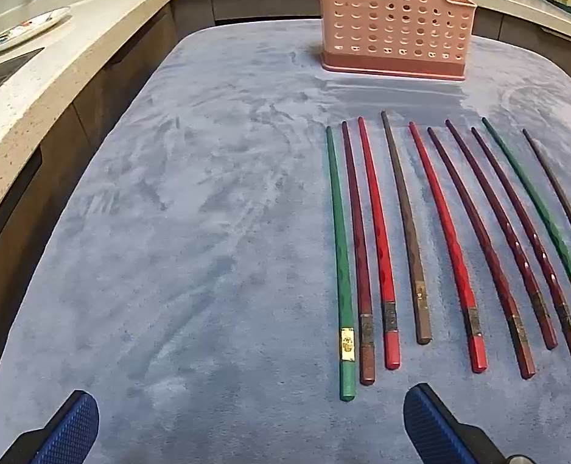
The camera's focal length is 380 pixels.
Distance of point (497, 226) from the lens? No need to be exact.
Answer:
Roughly 251 millimetres from the viewpoint.
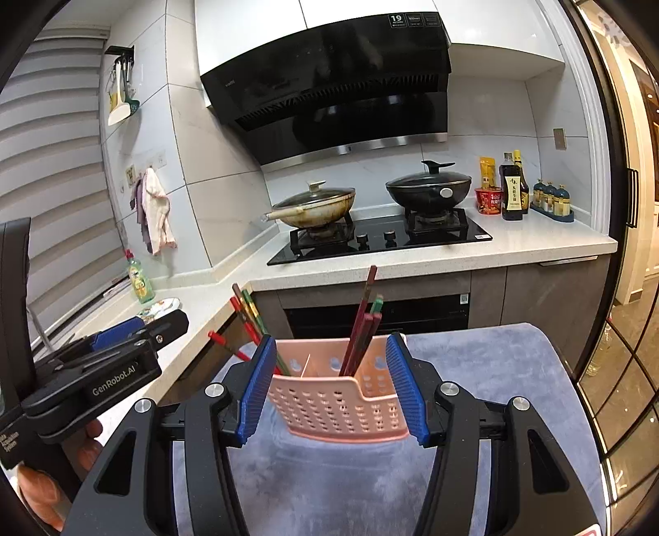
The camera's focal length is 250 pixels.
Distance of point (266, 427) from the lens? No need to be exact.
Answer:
Roughly 352 millimetres from the viewpoint.
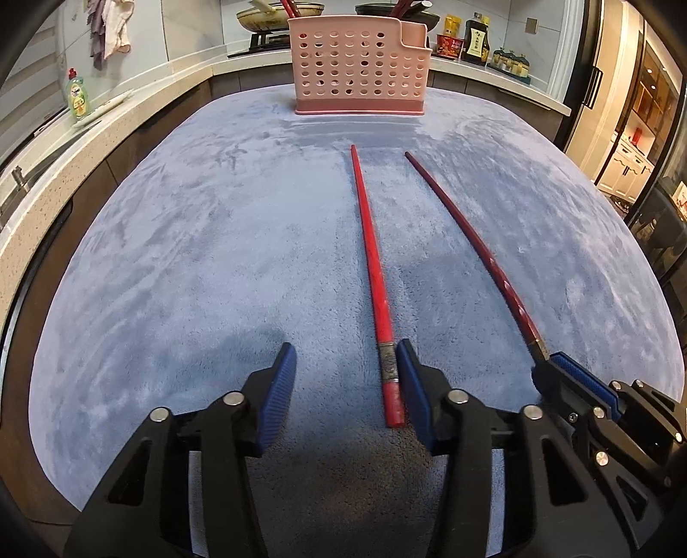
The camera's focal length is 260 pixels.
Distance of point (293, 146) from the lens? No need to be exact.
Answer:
Roughly 242 millimetres from the viewpoint.
